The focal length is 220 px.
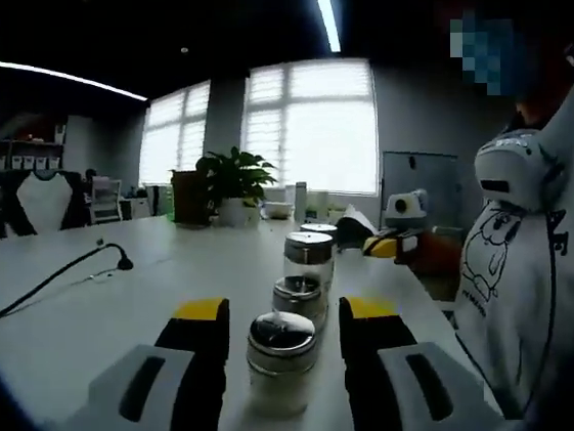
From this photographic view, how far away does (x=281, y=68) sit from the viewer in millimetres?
2487

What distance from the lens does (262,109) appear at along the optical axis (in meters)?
2.643

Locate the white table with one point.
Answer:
[75,314]

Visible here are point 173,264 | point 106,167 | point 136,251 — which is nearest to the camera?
point 173,264

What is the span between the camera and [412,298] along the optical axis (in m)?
0.314

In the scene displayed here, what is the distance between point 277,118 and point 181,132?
171.3 cm

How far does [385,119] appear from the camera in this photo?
7.002 ft

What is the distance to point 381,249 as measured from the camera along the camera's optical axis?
0.290 metres

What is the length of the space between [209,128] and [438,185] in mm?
3102

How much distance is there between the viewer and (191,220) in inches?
38.52

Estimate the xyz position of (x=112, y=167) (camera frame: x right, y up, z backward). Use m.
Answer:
(-3.951, 1.023, -3.578)

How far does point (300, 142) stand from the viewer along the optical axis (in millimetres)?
2532

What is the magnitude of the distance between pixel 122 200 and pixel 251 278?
120.53 inches

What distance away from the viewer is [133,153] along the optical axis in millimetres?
3401

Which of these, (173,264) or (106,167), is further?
(106,167)

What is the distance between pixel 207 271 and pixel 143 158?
164.06 inches

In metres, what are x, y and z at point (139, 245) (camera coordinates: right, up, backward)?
(-0.447, -0.096, -0.540)

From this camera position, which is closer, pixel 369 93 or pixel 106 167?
pixel 369 93
